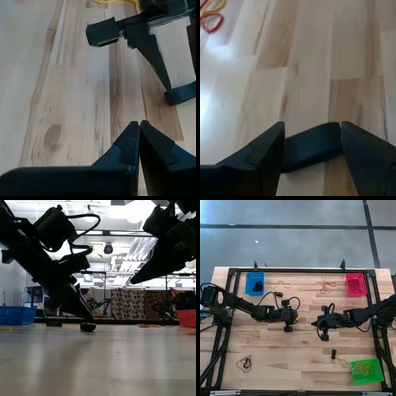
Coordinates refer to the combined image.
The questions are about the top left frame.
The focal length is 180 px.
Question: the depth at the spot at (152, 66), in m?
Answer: Depth: 0.200 meters.

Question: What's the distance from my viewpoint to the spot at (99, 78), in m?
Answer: Approximately 0.257 meters.

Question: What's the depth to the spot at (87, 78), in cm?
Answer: 25.7 centimeters from the camera.

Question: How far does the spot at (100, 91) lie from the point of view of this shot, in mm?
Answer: It's 243 millimeters away.

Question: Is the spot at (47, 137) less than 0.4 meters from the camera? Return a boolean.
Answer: True

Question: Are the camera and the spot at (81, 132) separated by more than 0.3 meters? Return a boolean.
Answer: False

